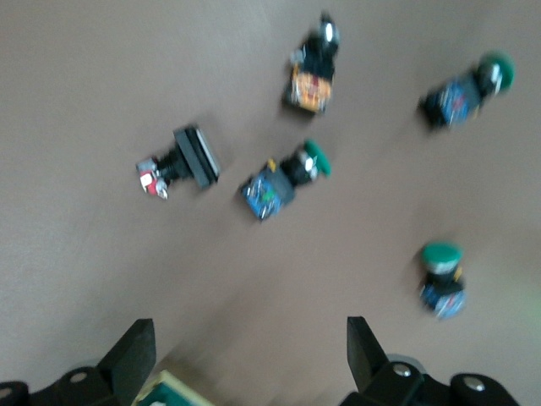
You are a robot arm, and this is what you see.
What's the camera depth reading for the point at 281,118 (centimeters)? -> Around 29.6 cm.
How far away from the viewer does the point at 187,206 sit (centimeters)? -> 29.4 cm.
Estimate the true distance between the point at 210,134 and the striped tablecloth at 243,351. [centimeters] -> This photo doesn't show any striped tablecloth.
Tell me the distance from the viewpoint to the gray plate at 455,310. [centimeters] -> I can't find the gray plate in this picture.
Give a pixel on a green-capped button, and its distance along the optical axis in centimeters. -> 284,179, 28.0 cm
